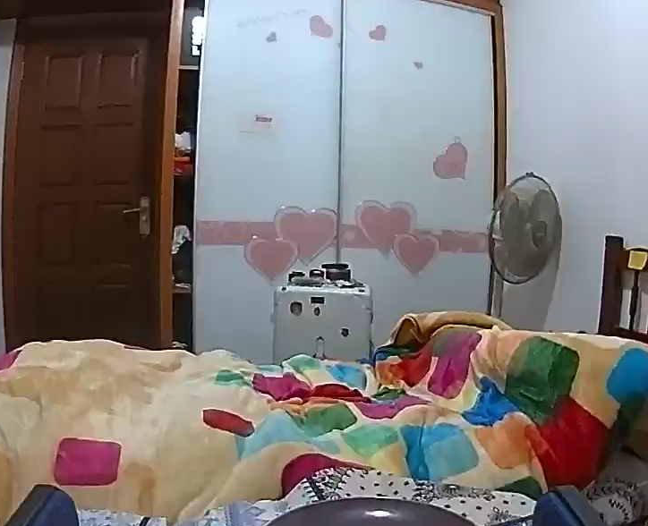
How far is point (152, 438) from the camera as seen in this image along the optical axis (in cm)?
71.5

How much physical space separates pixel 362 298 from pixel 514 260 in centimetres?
60.1

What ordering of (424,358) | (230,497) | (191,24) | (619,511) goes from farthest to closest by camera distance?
1. (191,24)
2. (424,358)
3. (619,511)
4. (230,497)

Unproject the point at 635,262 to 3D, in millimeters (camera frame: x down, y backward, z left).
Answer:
(-31, -1665, -1061)

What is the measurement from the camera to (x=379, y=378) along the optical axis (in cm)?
129.2

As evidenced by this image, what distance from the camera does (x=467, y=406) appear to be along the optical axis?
1017 millimetres

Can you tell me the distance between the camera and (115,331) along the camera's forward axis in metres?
2.713

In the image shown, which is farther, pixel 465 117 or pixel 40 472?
pixel 465 117

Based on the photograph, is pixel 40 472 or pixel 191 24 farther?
pixel 191 24

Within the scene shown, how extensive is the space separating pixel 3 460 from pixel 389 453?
0.561 meters

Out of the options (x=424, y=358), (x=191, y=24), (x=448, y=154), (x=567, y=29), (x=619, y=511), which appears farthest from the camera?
(x=448, y=154)

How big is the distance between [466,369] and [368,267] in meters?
1.349

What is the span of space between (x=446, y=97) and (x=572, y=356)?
186.8 cm

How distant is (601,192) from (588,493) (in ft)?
4.726

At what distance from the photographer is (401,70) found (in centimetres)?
241.9

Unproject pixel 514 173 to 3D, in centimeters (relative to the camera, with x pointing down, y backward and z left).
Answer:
(-43.6, -248.0, -89.4)

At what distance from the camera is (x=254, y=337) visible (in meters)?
2.299

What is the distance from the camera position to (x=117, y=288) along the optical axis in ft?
8.915

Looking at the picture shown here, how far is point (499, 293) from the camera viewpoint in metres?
2.365

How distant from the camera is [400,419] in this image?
85.6cm

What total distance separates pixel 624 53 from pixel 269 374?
1.684 metres

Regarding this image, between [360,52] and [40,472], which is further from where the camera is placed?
[360,52]

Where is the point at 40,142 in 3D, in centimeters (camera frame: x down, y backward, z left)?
(-67.6, -259.4, 147.8)
